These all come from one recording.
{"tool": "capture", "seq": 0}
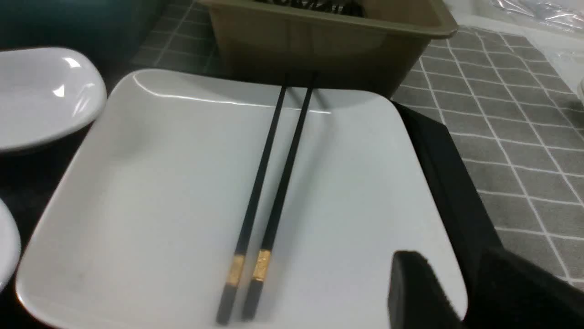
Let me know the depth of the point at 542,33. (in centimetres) Its depth is about 62.2 cm.
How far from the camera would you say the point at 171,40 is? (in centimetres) Approximately 44.4 cm.
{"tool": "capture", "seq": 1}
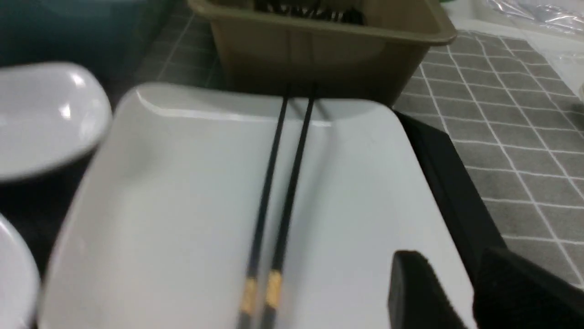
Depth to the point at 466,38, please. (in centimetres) Estimated at 57.1 cm.
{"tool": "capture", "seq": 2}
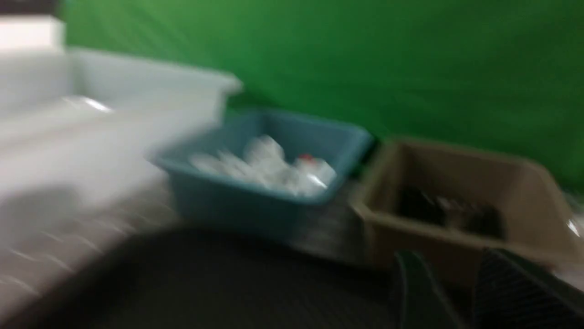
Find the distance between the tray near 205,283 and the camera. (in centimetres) Around 42.0 cm.
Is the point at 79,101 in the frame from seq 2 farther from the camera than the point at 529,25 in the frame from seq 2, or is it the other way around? The point at 79,101 in the frame from seq 2 is the farther one.
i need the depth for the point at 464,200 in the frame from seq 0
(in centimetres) About 28.7 cm.
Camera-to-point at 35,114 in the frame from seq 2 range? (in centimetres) Its depth is about 75.1 cm.
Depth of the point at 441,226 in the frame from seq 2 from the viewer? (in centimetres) It's roughly 57.3 cm from the lens.
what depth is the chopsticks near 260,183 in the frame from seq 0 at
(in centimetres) 29.0 cm or so.
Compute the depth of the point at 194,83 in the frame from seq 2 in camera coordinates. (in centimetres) About 73.9 cm.
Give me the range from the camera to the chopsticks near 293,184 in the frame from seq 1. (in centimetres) 30.5 cm, roughly.
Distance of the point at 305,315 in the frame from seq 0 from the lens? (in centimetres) About 22.2 cm from the camera.
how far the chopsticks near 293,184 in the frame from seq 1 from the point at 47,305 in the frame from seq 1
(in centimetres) It's about 16.6 cm.
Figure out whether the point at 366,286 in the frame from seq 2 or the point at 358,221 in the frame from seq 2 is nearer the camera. The point at 366,286 in the frame from seq 2 is nearer.
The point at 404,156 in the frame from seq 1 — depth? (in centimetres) 33.1 cm.
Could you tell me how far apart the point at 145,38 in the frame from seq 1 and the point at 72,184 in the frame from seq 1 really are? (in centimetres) About 18.7 cm, straight-line.
